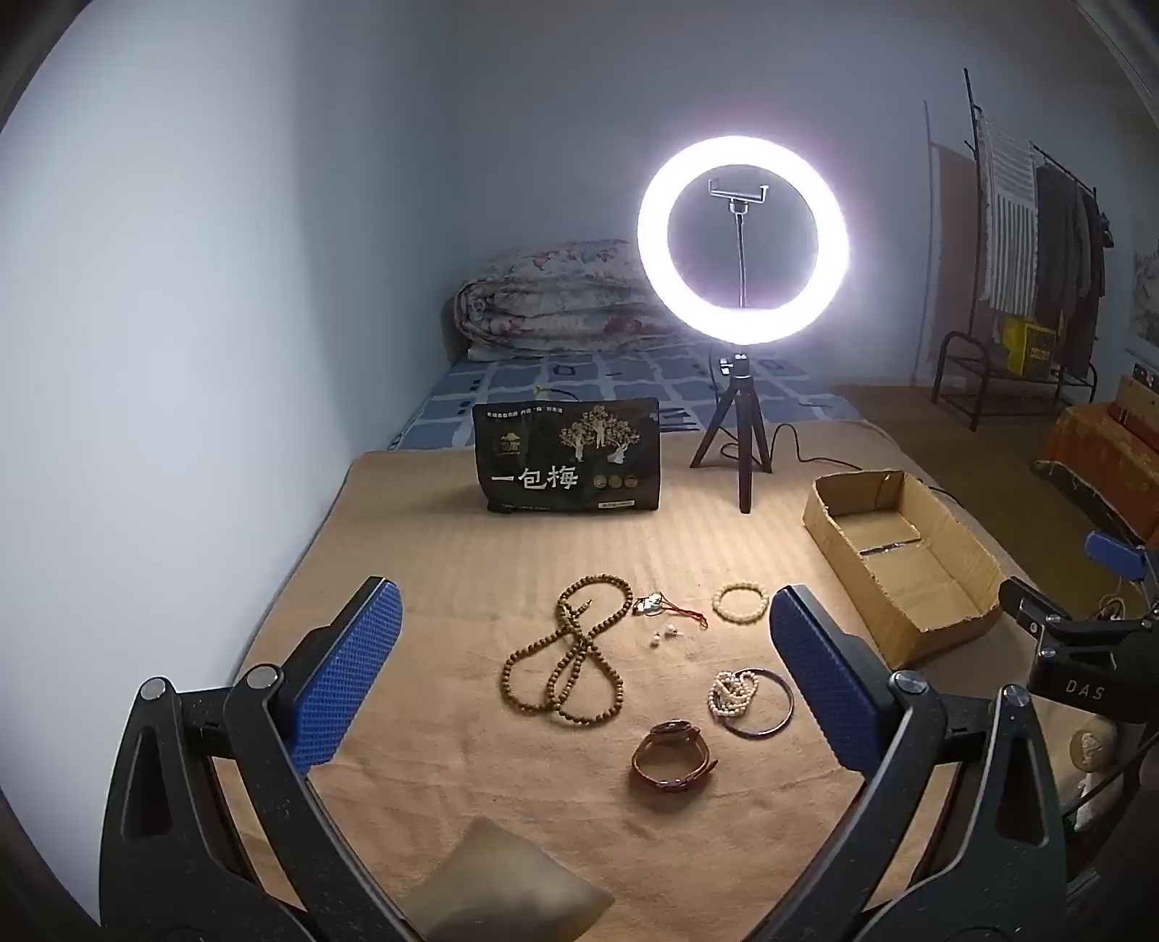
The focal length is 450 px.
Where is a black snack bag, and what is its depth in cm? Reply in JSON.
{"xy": [569, 457], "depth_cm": 57.1}
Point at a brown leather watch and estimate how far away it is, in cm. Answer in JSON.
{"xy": [671, 754], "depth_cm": 28.8}
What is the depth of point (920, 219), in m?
1.477
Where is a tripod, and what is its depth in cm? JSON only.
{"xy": [743, 247], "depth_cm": 47.1}
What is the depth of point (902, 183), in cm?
140.0
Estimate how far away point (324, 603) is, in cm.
43.8
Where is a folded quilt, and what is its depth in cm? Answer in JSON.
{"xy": [558, 298], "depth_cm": 123.7}
